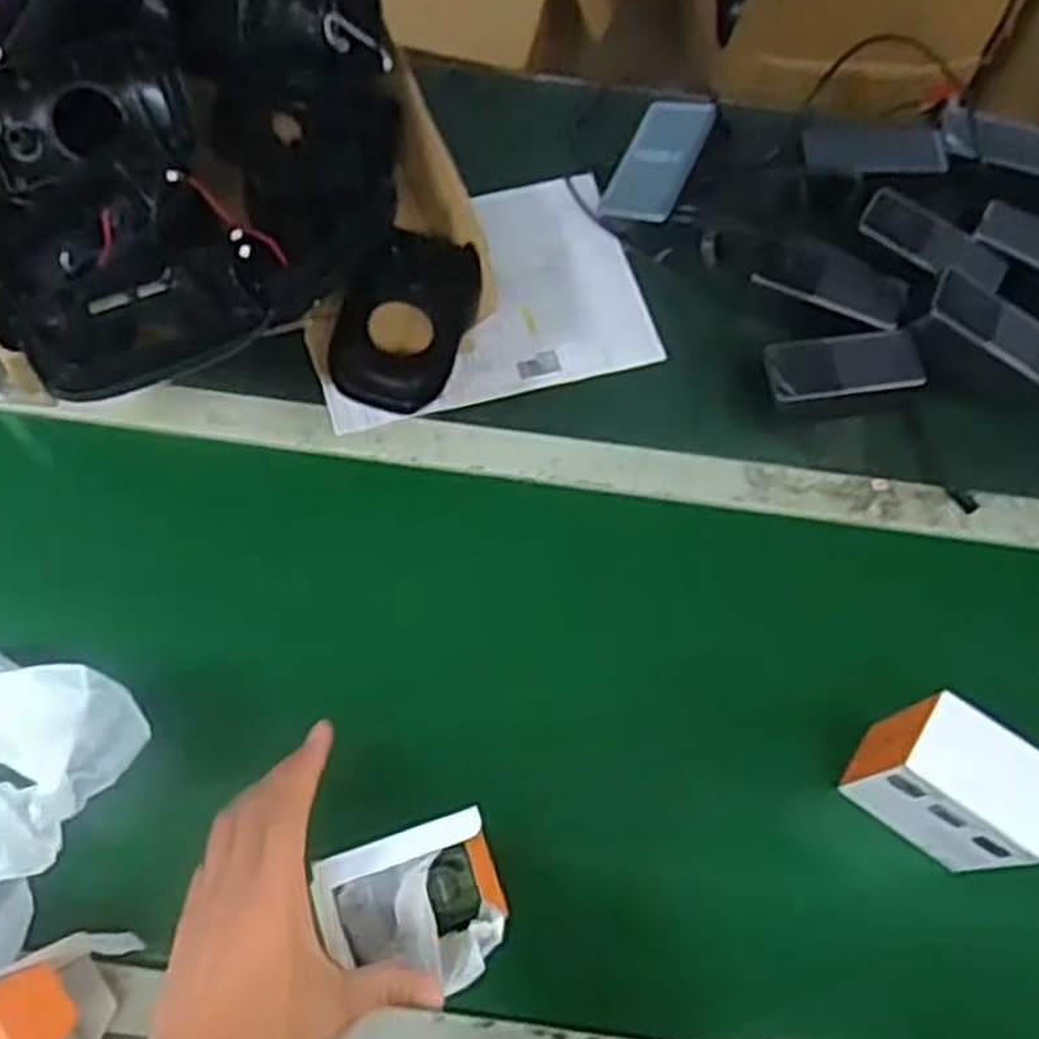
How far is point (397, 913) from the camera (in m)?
0.528
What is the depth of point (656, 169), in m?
0.883
